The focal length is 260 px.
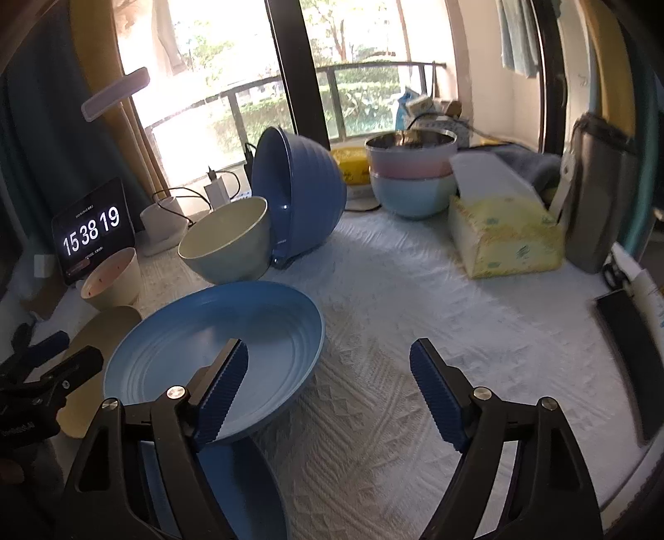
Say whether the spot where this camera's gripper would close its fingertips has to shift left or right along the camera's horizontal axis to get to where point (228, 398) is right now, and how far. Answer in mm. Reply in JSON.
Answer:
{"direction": "left", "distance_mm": 40}

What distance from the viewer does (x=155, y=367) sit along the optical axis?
0.18 meters

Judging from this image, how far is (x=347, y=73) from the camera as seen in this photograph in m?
1.52

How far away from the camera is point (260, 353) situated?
200 mm

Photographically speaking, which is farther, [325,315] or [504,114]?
[504,114]

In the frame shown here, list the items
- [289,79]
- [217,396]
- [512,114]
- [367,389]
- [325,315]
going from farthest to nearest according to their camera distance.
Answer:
1. [512,114]
2. [289,79]
3. [325,315]
4. [367,389]
5. [217,396]

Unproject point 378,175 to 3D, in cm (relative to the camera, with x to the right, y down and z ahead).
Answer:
(6.0, -11.4, 28.8)

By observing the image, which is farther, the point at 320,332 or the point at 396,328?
the point at 396,328

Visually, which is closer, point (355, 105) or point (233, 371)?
point (233, 371)

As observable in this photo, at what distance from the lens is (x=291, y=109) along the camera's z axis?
475 mm

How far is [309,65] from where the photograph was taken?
1.339 feet

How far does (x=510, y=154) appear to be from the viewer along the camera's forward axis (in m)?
0.29

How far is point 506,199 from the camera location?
201 millimetres

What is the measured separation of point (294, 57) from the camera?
39.2 cm

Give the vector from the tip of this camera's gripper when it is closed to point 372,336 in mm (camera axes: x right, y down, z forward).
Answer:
(35, 16, 72)

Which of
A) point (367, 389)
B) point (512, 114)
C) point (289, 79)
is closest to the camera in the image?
point (367, 389)

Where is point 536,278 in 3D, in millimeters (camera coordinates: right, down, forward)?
(211, 7, 195)

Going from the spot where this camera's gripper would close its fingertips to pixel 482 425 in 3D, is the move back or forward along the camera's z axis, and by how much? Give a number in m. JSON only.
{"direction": "back", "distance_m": 0.076}

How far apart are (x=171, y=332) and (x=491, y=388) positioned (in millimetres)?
285

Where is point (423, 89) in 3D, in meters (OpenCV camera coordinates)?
(0.797, -1.524, 1.642)

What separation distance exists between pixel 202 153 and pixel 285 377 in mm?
2092

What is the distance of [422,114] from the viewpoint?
33.3 centimetres

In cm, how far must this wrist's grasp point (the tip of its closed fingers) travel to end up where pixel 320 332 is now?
4.1

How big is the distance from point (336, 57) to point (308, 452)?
217.1 cm

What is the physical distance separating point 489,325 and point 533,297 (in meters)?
0.06

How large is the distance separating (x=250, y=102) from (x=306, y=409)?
2.03 metres

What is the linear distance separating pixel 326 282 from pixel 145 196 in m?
0.47
